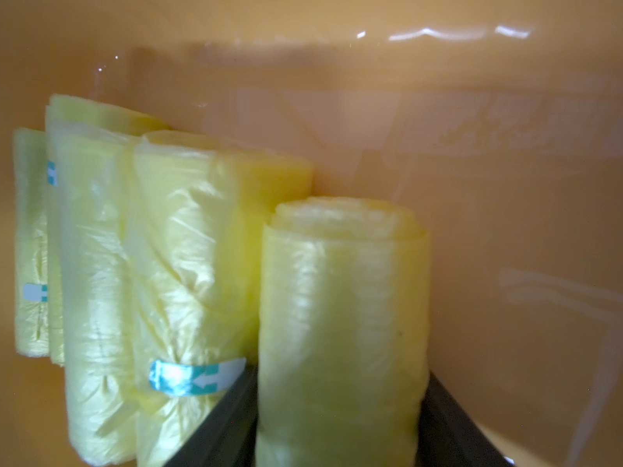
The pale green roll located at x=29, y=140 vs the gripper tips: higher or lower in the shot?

higher

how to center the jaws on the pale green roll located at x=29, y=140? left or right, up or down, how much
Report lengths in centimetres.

left 16.9 and up 6.4

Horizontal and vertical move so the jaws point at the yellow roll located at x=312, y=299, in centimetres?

left 0.5 and up 4.6

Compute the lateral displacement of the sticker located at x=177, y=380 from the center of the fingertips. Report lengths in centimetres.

left 4.6

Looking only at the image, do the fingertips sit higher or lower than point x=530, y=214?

lower

